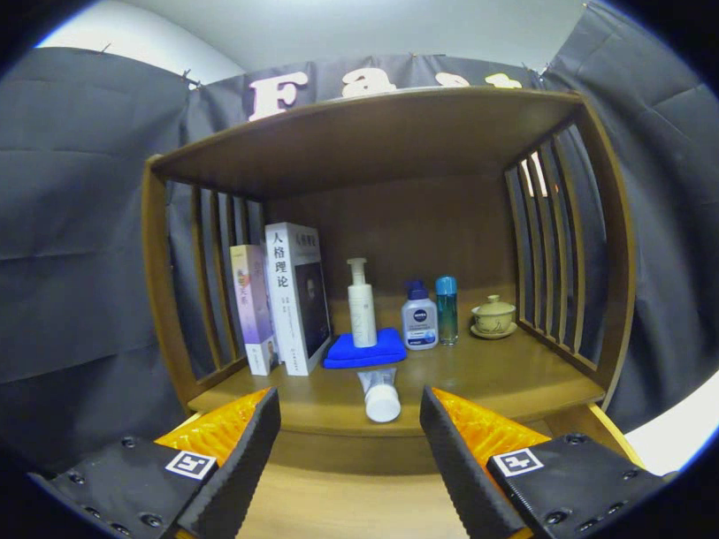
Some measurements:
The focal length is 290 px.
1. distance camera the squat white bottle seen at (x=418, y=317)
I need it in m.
around 0.479 m
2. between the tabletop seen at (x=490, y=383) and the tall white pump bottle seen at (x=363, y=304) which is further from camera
the tall white pump bottle
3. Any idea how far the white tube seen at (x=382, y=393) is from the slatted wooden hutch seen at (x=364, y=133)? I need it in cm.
around 36.0 cm
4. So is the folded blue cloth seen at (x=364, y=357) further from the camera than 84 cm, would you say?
no
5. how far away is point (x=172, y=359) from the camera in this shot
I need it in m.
around 0.305 m
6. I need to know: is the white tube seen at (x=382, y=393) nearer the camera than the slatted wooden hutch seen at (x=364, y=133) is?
yes
